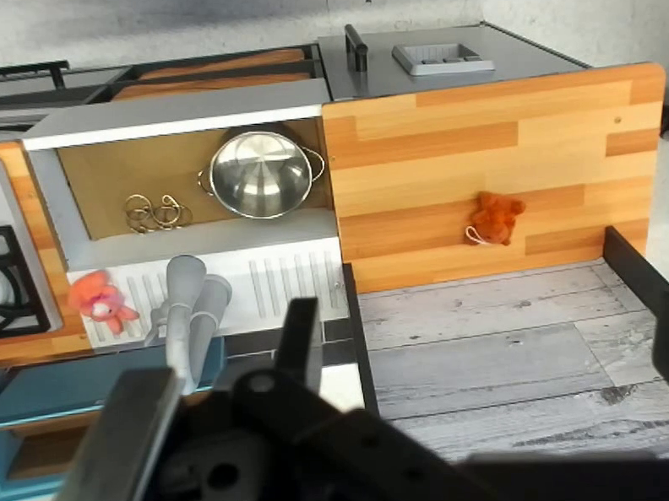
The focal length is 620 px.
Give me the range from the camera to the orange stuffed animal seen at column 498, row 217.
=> About 72.5cm
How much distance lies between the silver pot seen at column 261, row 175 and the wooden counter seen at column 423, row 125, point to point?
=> About 20.6cm
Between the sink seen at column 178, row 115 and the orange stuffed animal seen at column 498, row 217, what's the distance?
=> About 39.0cm
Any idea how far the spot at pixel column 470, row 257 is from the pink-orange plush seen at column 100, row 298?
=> About 44.7cm
